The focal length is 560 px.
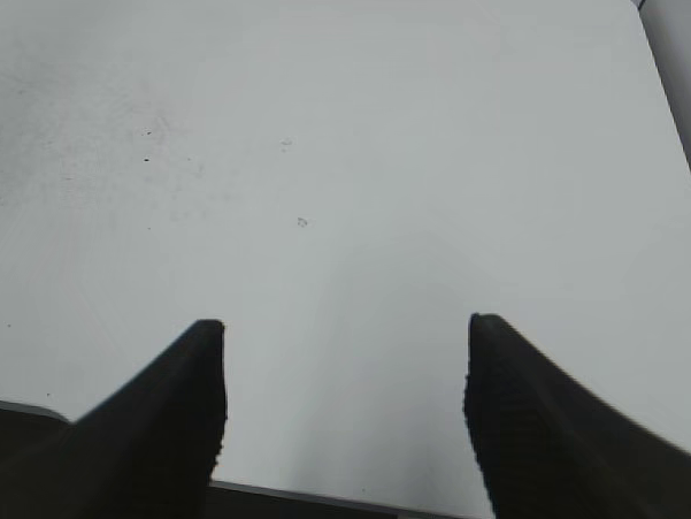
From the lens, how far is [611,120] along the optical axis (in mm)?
503

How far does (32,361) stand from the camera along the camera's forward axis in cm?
34.0

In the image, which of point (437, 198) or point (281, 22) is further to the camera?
point (281, 22)

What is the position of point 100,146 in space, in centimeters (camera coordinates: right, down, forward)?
(-19.0, -8.8, 44.3)

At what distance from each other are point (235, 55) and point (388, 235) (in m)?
0.242

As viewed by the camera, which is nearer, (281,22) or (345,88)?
(345,88)

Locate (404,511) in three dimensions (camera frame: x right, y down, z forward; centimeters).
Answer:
(3.2, 13.5, 30.9)

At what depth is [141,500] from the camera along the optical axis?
75mm

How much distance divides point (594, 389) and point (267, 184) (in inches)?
10.55

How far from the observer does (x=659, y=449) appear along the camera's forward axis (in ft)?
0.238

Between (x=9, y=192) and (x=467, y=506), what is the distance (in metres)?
0.370

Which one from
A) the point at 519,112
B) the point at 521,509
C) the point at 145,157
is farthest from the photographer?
the point at 519,112

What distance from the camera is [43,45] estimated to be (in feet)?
1.666

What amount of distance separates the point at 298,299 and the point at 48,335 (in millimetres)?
152

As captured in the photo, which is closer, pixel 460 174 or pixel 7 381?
pixel 7 381

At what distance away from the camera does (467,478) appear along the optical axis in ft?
1.045

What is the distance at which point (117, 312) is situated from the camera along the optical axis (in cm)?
36.2

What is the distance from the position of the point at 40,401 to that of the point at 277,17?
408 millimetres

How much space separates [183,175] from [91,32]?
0.666 ft

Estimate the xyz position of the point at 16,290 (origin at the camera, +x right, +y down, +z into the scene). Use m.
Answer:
(-0.209, 0.020, 0.366)

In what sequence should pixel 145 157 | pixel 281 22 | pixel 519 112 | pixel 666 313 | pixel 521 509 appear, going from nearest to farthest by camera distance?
pixel 521 509 → pixel 666 313 → pixel 145 157 → pixel 519 112 → pixel 281 22

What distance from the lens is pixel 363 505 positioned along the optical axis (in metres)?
0.309

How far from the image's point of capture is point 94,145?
17.45 inches
